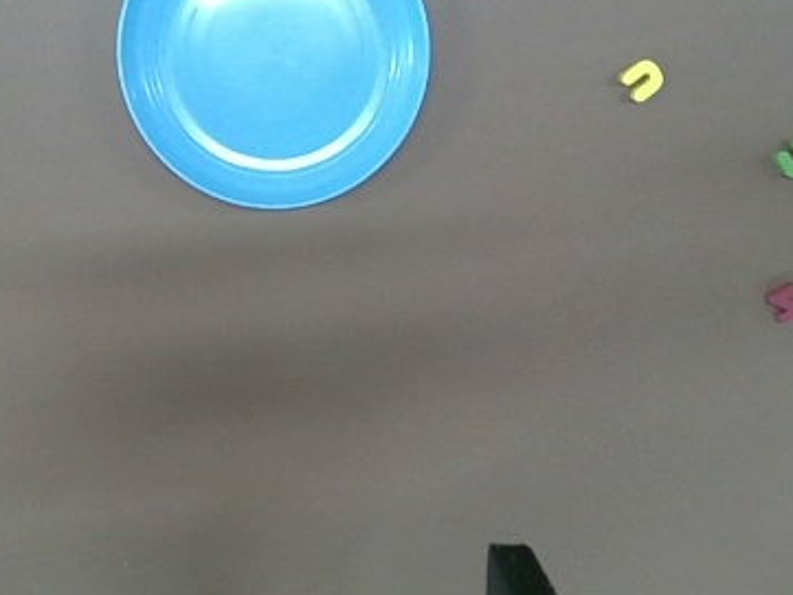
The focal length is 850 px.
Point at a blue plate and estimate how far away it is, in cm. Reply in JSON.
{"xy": [273, 18], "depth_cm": 55.3}
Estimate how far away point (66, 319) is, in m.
0.599
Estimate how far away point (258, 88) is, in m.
0.562
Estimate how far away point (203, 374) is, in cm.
61.2
